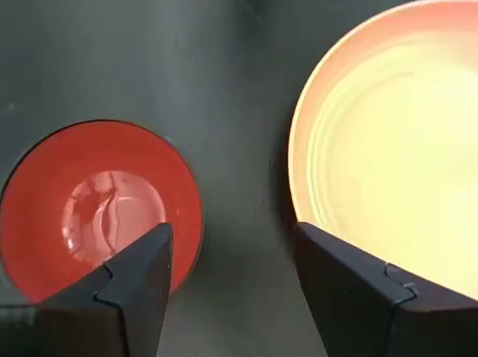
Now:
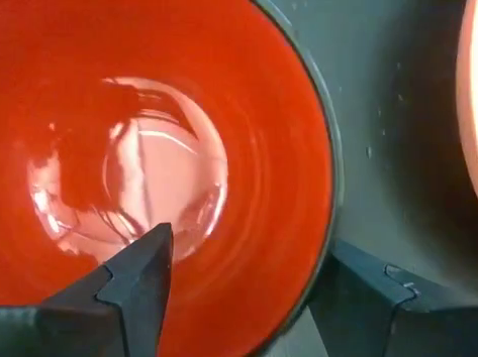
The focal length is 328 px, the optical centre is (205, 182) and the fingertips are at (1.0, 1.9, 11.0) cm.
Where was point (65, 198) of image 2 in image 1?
[77, 231]
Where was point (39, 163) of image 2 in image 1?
[66, 212]
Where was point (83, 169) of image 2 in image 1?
[88, 216]
